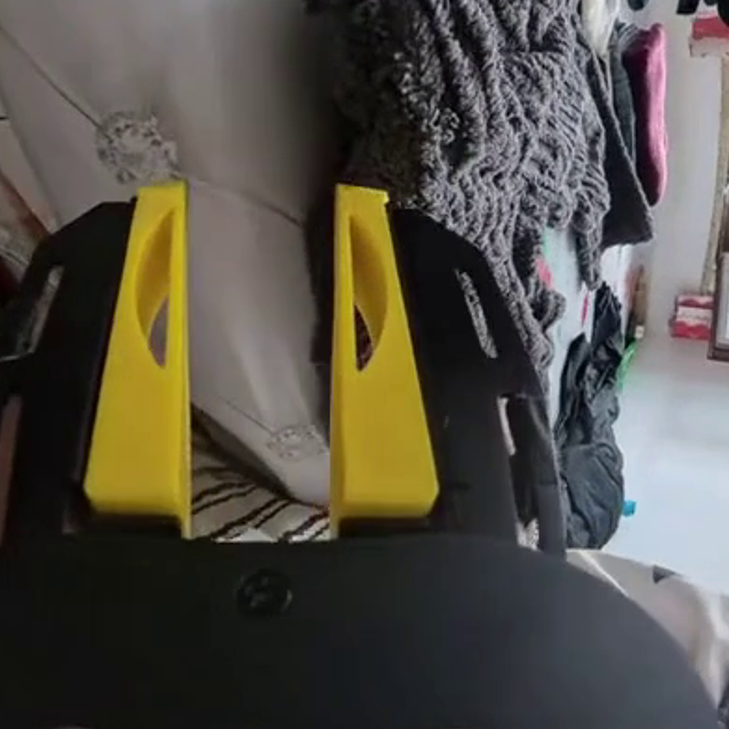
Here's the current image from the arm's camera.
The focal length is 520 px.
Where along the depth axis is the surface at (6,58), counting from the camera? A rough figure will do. It's roughly 0.18m from the lens.
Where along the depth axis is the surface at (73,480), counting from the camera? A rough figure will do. It's roughly 0.07m from the lens.
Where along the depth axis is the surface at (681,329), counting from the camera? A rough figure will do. It's roughly 2.73m from the lens.
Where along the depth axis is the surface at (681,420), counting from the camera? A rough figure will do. It's roughly 2.59m from the lens.
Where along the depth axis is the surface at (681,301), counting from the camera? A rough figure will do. It's roughly 2.61m from the lens.
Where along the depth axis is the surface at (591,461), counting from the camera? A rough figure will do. It's roughly 1.32m from the lens.
